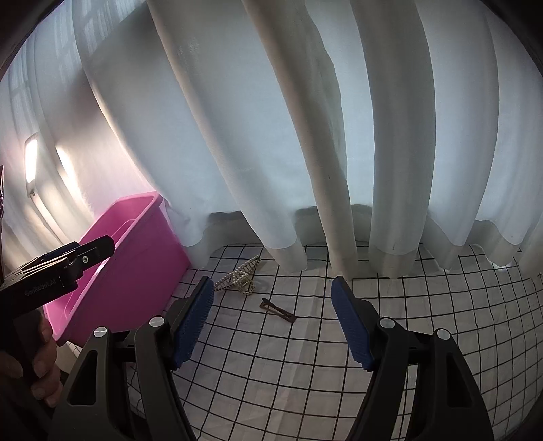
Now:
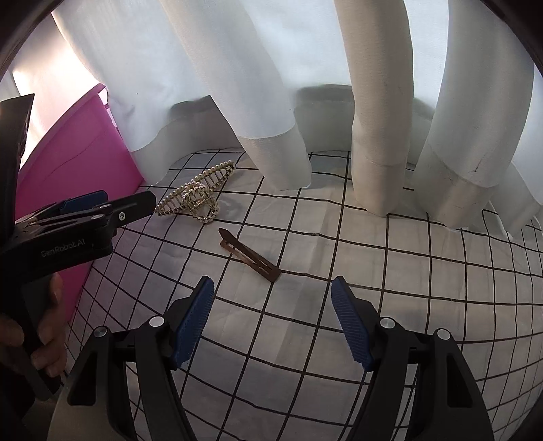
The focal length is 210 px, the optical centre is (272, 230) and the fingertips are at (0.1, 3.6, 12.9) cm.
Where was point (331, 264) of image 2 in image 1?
[321, 310]
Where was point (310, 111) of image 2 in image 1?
[303, 222]
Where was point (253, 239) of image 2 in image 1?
[278, 302]
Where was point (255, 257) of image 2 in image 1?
[281, 310]
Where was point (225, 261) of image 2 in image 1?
[264, 315]
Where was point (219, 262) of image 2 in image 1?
[260, 316]
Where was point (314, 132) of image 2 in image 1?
[306, 234]
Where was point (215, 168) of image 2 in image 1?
[249, 261]
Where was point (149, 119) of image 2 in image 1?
[196, 223]
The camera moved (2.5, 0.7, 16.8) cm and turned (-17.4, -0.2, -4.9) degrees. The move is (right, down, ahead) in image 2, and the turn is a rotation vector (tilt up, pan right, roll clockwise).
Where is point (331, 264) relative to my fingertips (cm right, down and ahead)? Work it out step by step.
Same point in image 1: (321, 310)
Lens distortion: too large to triangulate
Estimated depth ≈ 17.3 cm
Right of the camera = (x - centre x) · depth / focal length = (331 - 272) · 17.3 / 210 = 4.9 cm
Down from the camera = (y - centre y) · depth / focal length = (264 - 230) · 17.3 / 210 = 2.8 cm
Offset = (right, down, depth) - fingertips = (4.9, 2.8, 17.3) - (0.1, 3.6, 12.9) = (4.8, -0.8, 4.4) cm
Is that point where the fingertips would close? no
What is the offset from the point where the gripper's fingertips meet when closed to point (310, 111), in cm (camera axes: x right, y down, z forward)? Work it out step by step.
Same point in image 1: (303, 222)
Lens distortion: too large to triangulate
Estimated depth ≈ 20.8 cm
Right of the camera ≈ 4.3 cm
Down from the camera ≈ -13.6 cm
Offset = (right, down, depth) - fingertips = (4.3, -13.6, 20.8) - (0.1, 3.6, 12.9) = (4.2, -17.2, 7.9) cm
Is that point where the fingertips would close? no
